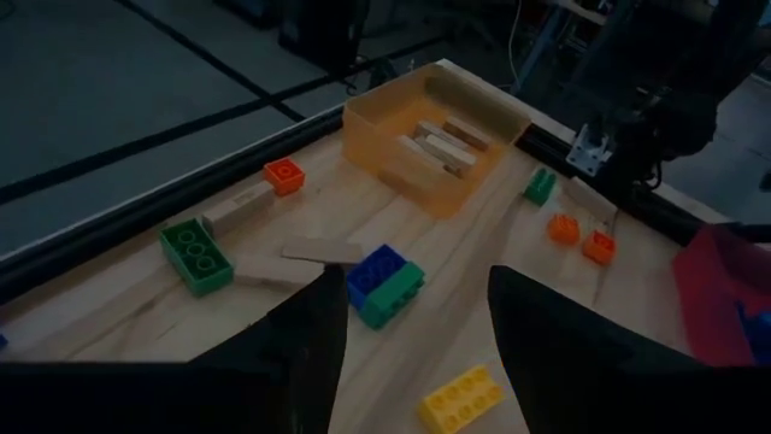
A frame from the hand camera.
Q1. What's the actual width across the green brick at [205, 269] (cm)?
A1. 3.6

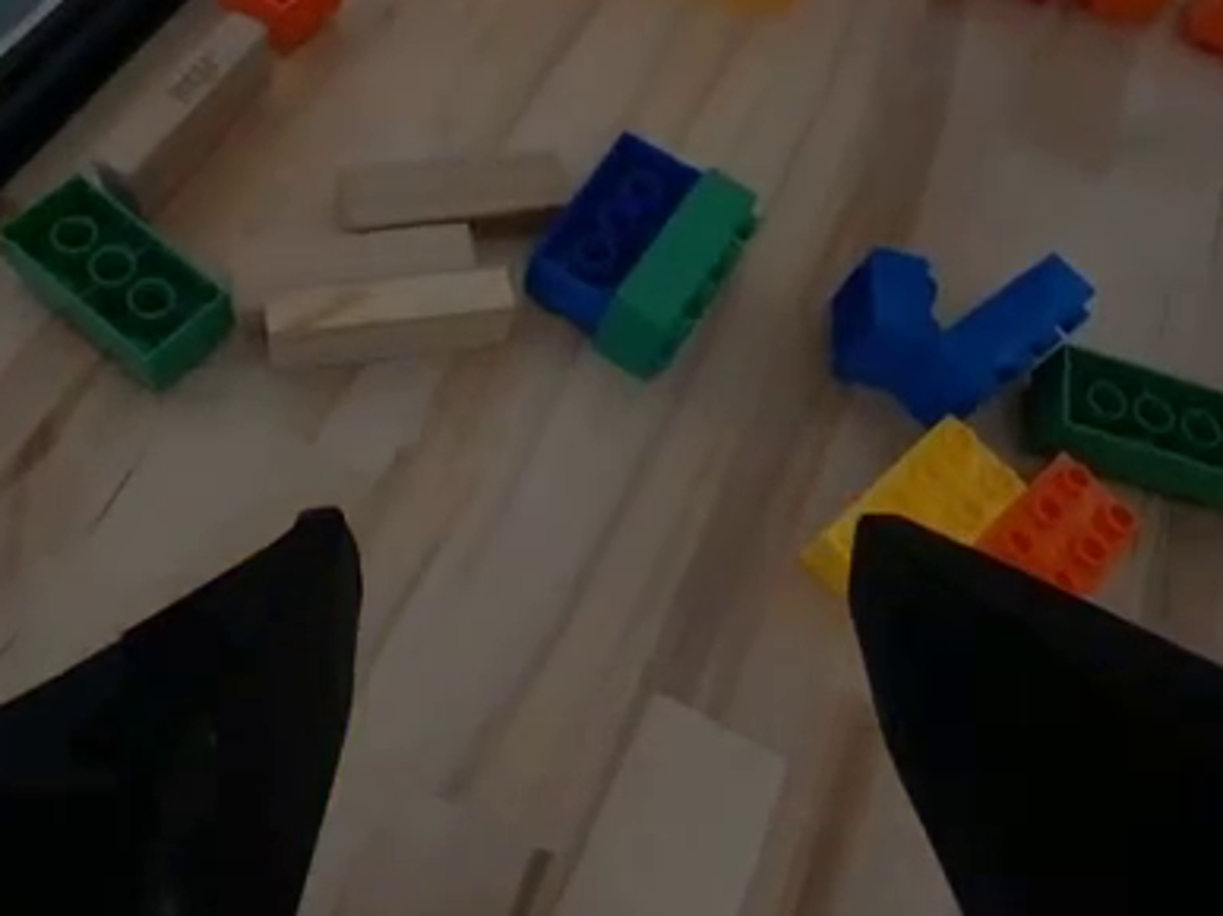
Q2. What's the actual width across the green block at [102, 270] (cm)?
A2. 3.5

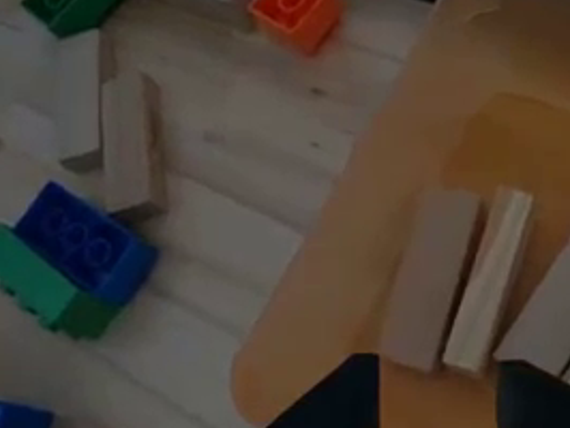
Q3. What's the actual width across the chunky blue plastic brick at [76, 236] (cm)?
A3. 3.3

